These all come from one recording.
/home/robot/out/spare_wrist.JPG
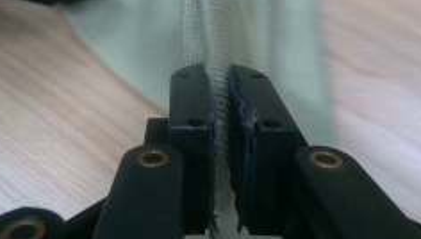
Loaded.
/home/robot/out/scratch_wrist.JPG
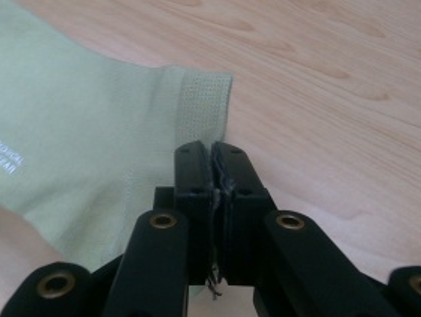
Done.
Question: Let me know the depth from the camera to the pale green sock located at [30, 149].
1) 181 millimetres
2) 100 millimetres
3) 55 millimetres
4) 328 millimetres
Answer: 2

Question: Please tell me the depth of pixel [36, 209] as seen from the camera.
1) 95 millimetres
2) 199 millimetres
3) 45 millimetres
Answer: 1

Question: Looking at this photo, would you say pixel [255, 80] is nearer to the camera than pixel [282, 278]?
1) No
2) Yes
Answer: 1

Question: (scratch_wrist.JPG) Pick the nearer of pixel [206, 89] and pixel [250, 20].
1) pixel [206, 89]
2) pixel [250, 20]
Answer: 1

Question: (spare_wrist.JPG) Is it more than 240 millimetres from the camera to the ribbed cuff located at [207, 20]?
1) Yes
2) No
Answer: 2

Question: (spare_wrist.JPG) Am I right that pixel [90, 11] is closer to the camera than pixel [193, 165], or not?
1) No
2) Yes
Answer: 1

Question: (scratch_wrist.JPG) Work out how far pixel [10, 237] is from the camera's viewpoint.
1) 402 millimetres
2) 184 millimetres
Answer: 2

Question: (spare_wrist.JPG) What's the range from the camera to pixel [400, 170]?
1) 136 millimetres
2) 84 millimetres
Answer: 1

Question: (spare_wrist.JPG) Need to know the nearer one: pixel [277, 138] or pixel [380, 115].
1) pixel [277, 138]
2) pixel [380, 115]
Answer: 1

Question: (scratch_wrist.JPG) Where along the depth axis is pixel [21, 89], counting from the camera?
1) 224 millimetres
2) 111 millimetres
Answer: 2

